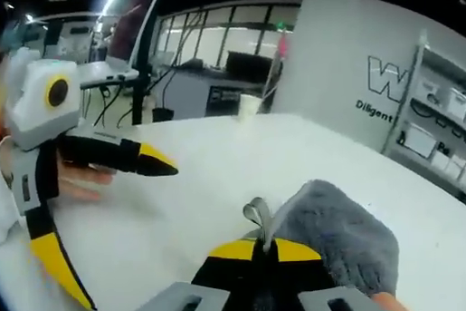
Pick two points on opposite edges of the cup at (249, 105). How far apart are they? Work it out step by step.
Actual size ≈ 7.8 cm
Opposite edges: (248, 118), (251, 95)
Apparent size = √((251 - 248)² + (118 - 95)²) = 23 px
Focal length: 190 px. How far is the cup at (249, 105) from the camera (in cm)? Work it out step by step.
Depth = focal length · actual size / apparent size = 190 · 7.8 / 23 = 64.4 cm
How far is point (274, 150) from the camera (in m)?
0.488
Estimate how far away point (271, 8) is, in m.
3.100
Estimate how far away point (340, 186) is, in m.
0.393
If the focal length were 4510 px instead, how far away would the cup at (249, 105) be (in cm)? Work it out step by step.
Depth = focal length · actual size / apparent size = 4510 · 7.8 / 23 = 1529.5 cm
